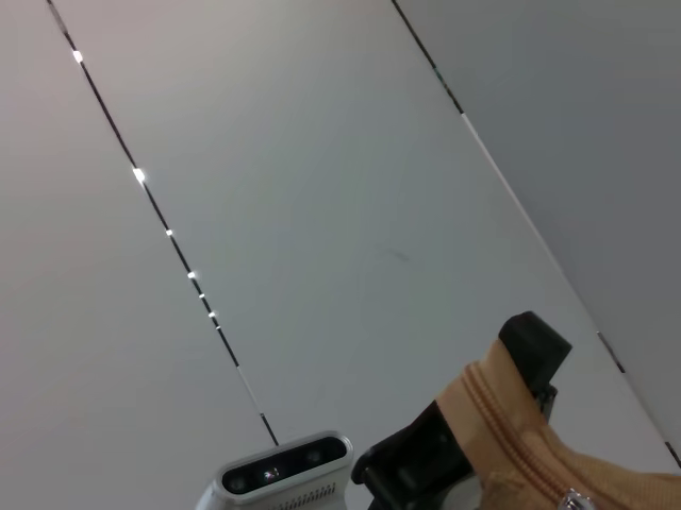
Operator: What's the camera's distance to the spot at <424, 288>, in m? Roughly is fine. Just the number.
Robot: 0.78
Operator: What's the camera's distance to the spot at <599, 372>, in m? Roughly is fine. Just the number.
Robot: 0.77
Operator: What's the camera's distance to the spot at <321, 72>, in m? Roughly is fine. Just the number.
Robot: 0.82
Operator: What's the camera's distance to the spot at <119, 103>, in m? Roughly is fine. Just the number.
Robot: 0.79
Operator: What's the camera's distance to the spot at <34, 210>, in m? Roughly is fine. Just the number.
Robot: 0.75
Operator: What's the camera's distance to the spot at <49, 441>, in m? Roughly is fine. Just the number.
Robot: 0.70
